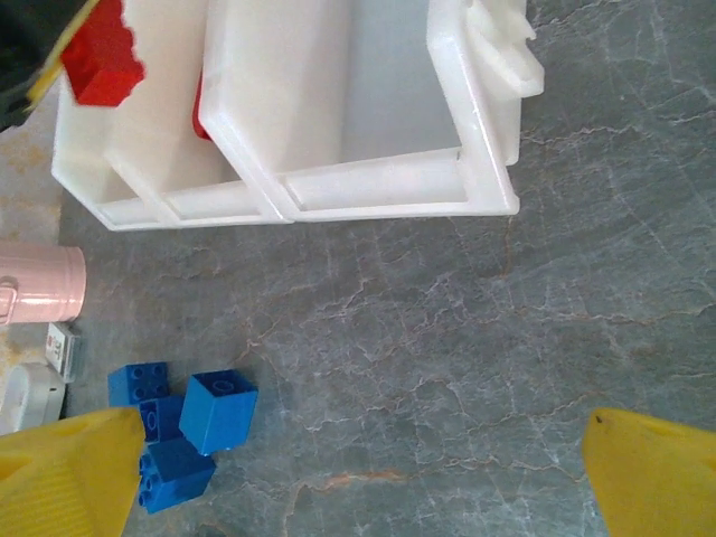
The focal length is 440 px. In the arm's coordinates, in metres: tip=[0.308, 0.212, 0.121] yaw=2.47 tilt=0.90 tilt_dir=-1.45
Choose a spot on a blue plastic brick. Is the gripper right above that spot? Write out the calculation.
Blue plastic brick: pixel (219, 402)
Going straight down, the gripper lands at: (542, 381)
Error right in the image ≈ -0.181 m
Error up in the image ≈ -0.024 m
Image right, in the arm's axes = (cos(yaw), sin(yaw)) = (cos(2.47), sin(2.47)) = (-0.783, 0.622)
Image up, in the arm's axes = (-sin(yaw), cos(yaw)) = (-0.622, -0.783)
Move = error right · image right + error up · image up = -0.181 · (-0.783, 0.622) + (-0.024) · (-0.622, -0.783) = (0.157, -0.094) m
Target = tip + move = (0.308, 0.212) + (0.157, -0.094) = (0.465, 0.118) m
Distance to move = √(0.157² + (-0.094)²) = 0.183 m
Lined up (within 0.02 m)? 0.183 ≥ 0.02, so no
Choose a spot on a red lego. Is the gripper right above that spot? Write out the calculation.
Red lego: pixel (103, 67)
Going straight down, the gripper lands at: (542, 381)
Error right in the image ≈ -0.119 m
Error up in the image ≈ 0.124 m
Image right, in the arm's axes = (cos(yaw), sin(yaw)) = (cos(2.47), sin(2.47)) = (-0.783, 0.622)
Image up, in the arm's axes = (-sin(yaw), cos(yaw)) = (-0.622, -0.783)
Move = error right · image right + error up · image up = -0.119 · (-0.783, 0.622) + 0.124 · (-0.622, -0.783) = (0.016, -0.171) m
Target = tip + move = (0.308, 0.212) + (0.016, -0.171) = (0.324, 0.041) m
Distance to move = √(0.016² + (-0.171)²) = 0.172 m
Lined up (within 0.02 m)? 0.172 ≥ 0.02, so no
